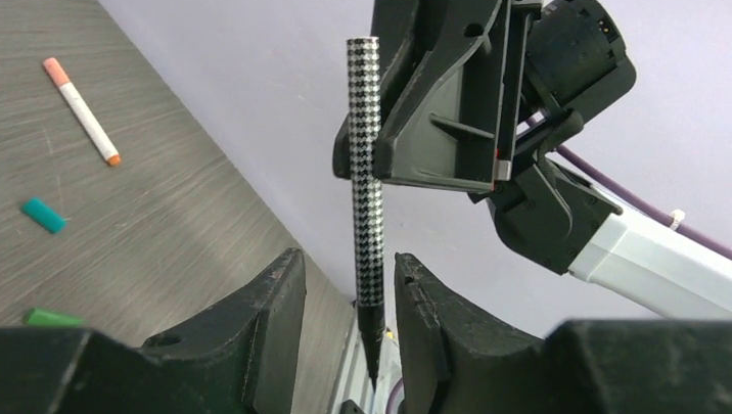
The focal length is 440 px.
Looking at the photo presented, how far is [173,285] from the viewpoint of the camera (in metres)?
0.408

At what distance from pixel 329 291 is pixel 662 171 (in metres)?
0.478

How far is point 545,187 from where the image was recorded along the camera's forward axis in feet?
0.883

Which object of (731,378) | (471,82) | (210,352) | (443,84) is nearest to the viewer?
(731,378)

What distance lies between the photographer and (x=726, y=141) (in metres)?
0.557

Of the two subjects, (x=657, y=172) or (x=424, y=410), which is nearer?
(x=424, y=410)

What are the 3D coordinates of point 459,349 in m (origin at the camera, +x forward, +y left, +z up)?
(0.065, -0.014, -0.021)

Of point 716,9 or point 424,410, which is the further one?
point 716,9

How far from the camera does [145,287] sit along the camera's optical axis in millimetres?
380

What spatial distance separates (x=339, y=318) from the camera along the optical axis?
63.2cm

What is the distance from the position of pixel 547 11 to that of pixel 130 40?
1.754 ft

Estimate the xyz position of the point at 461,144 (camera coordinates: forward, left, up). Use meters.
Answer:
(0.189, -0.040, 0.027)

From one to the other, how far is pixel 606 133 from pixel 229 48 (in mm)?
509

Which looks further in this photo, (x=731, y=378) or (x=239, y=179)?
(x=239, y=179)

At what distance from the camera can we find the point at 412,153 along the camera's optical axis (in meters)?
0.144

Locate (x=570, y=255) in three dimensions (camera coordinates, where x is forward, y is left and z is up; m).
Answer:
(0.290, -0.133, -0.031)

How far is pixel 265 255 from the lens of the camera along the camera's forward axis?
1.848 ft

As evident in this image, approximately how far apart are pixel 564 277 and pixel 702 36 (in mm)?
347

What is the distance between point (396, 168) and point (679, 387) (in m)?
0.104

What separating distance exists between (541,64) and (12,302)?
367mm

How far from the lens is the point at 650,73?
54.1cm

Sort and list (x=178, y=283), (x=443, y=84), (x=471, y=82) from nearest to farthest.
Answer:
1. (x=443, y=84)
2. (x=471, y=82)
3. (x=178, y=283)

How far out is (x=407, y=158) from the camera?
14.0 cm
